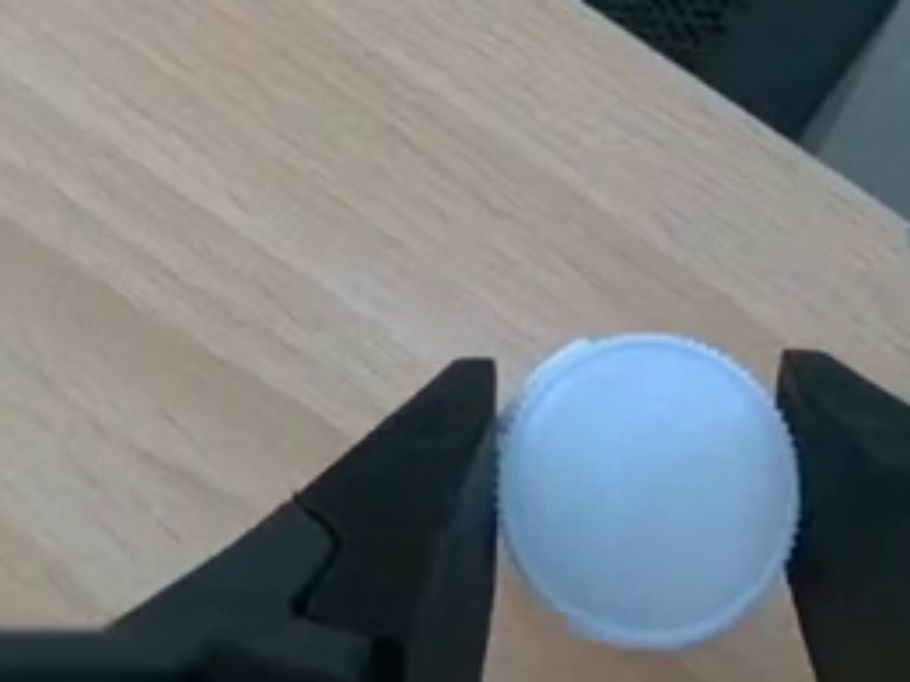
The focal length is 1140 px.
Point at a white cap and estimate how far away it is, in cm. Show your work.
Pixel: (652, 501)
Opposite edges: (649, 337), (649, 645)
Span in pixels = 645 - 337 = 308 px
Real span: about 2.5 cm
Distance from the camera = focal length * real span / span in pixels = 1140 * 2.5 / 308 = 9.3 cm
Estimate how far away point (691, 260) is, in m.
0.178
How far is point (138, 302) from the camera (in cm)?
17.8
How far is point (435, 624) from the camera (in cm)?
7.7
